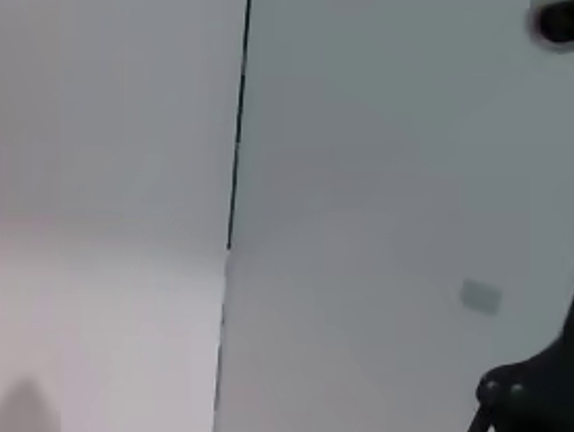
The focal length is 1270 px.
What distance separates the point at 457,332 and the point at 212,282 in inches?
7.45

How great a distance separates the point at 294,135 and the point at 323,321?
14.5 cm

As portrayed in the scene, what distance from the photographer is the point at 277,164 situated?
98.3 cm

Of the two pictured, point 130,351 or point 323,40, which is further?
point 323,40

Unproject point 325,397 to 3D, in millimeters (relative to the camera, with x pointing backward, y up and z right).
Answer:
(-957, -137, 29)

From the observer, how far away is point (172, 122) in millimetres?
901

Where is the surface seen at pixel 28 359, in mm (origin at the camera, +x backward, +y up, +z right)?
(-758, -85, -153)

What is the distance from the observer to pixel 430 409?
92.7 centimetres

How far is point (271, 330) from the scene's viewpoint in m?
0.975

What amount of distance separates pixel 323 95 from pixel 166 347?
22.7cm

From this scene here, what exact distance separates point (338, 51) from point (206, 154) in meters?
0.128

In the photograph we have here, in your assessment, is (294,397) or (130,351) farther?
(294,397)

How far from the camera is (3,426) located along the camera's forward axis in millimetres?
740

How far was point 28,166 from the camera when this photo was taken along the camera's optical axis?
74.9 cm

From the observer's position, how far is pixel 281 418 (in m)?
0.967

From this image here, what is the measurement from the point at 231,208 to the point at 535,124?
0.242m

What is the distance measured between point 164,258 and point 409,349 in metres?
0.193

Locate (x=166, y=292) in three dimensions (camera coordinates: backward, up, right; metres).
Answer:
(-0.905, -0.054, -0.085)

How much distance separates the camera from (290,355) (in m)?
0.968

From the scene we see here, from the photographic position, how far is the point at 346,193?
3.157ft
